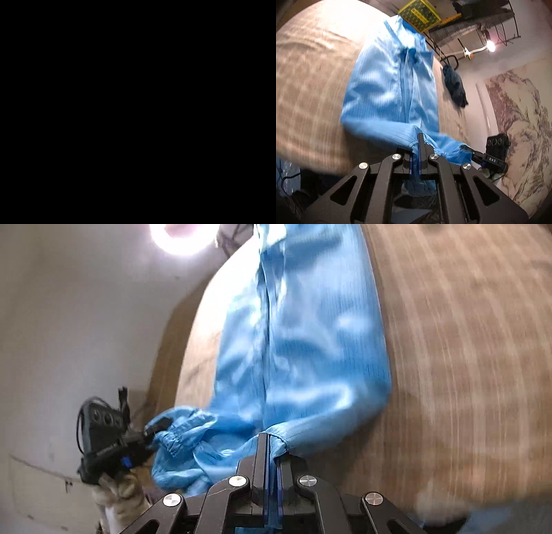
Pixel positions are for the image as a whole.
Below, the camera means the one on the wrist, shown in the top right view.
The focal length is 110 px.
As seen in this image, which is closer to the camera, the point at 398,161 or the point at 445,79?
the point at 398,161

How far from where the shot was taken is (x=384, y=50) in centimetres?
27.0

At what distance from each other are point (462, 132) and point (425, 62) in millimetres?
502

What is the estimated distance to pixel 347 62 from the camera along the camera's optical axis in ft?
0.630

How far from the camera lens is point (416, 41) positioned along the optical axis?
0.449m

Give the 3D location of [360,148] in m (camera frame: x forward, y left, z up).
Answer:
(0.173, 0.102, -0.072)

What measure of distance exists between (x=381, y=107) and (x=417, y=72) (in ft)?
0.638

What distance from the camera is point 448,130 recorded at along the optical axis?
1.545 ft

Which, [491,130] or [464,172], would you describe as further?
[491,130]

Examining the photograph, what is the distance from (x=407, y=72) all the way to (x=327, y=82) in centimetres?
22.4

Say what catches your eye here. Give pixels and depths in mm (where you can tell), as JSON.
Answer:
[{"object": "yellow-green box", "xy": [419, 15]}, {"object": "dark blue garment", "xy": [455, 86], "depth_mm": 571}, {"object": "light blue striped garment", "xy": [388, 82], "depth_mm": 249}, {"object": "wire rack", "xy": [482, 22]}]

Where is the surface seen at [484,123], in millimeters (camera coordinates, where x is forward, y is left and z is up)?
(1054, -814, -160)

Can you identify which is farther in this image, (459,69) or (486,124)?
(459,69)

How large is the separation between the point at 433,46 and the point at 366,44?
3.430 ft

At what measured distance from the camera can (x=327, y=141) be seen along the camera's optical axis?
128 mm

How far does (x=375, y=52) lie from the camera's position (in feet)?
0.796

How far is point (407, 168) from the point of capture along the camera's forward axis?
7.7 centimetres

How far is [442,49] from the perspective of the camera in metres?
1.431
